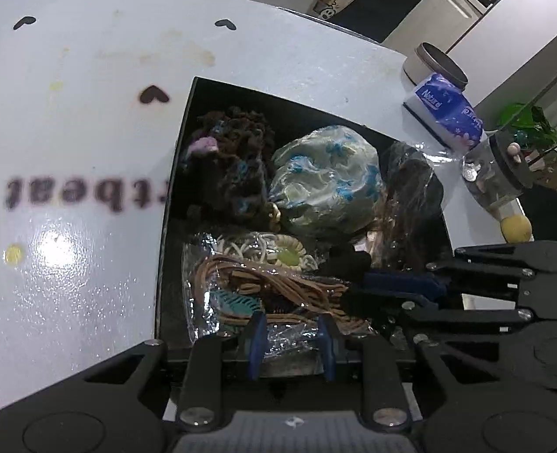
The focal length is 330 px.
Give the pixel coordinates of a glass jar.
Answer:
[496,174]

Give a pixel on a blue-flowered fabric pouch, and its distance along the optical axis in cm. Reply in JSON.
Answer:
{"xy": [324, 184], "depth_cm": 21.9}

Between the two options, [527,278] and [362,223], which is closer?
[527,278]

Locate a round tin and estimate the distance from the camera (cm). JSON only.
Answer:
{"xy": [435, 65], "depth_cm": 44.1}

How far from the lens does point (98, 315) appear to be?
6.71 inches

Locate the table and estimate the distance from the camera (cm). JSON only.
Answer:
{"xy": [53, 69], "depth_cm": 22.7}

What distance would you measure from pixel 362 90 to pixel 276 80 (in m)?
0.135

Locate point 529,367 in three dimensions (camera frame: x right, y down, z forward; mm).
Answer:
(99, 55, 92)

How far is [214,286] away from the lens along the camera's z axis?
16.5 centimetres

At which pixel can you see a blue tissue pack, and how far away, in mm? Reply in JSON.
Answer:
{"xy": [446, 109], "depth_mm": 399}

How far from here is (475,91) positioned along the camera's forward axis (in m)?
1.442

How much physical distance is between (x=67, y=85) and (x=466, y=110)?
49.2cm

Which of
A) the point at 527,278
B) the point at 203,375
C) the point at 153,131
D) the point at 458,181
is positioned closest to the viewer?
the point at 203,375

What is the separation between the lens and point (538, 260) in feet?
0.492

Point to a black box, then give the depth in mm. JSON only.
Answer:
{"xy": [179, 153], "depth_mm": 167}

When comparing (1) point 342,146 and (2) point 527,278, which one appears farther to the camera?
(1) point 342,146

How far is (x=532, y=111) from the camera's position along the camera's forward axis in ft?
4.219

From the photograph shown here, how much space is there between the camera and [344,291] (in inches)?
6.86

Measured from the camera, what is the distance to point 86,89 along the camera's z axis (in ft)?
0.767

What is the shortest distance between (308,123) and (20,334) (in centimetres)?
24.2

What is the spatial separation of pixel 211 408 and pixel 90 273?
0.157m

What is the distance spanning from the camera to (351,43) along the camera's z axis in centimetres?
46.2

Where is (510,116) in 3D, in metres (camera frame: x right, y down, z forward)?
(1.244, -0.621, 1.373)
